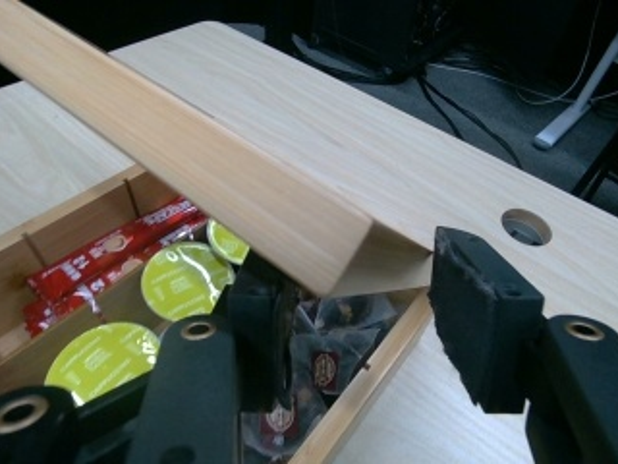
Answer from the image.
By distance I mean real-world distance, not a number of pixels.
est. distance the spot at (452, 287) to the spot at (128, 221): 288 mm
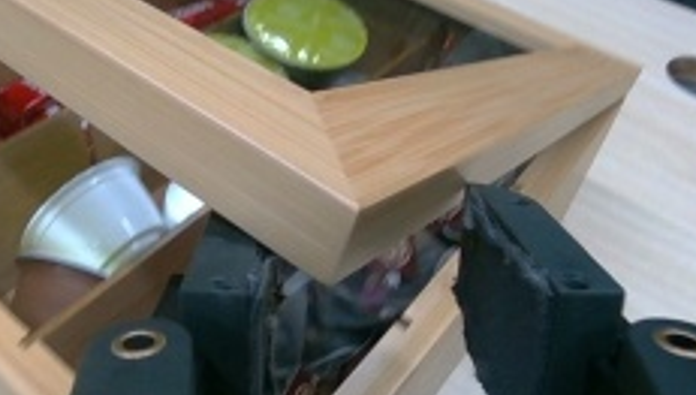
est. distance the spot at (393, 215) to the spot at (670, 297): 253 mm
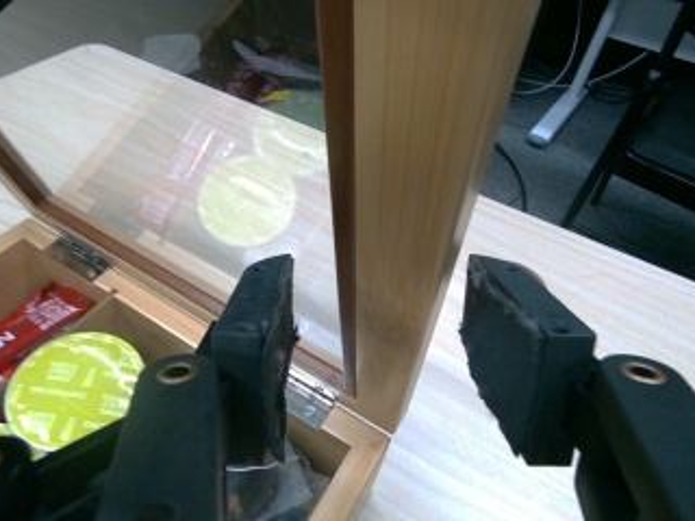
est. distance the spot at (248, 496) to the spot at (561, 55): 2042 mm
